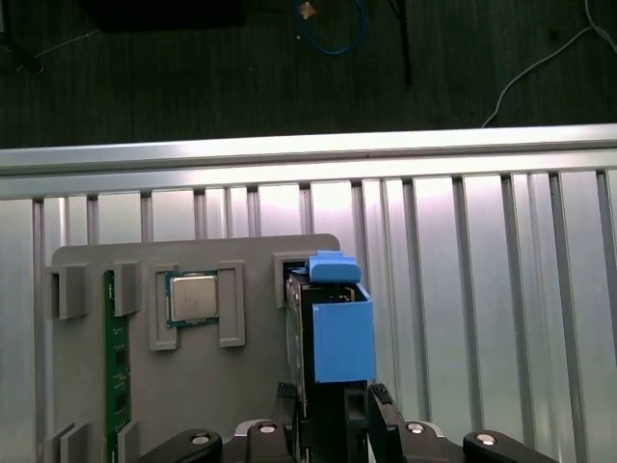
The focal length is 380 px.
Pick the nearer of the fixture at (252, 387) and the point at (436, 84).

The fixture at (252, 387).

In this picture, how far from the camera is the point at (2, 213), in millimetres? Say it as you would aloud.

Two hundred seventy-four millimetres.

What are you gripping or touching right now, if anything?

My fingers are around a dark, boxy part with a bright blue cover.

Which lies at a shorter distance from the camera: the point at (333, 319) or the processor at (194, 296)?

The point at (333, 319).

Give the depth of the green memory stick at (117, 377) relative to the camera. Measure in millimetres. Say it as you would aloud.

Two hundred forty-eight millimetres.

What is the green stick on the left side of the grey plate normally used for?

It looks like a memory module, which is used to hold a computer's working data.

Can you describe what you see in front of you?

I see a grey plate holding computer parts, including a processor and a green circuit stick, on a ribbed silver metal surface, with my black gripper at a dark part with a blue cover and a dark floor beyond.

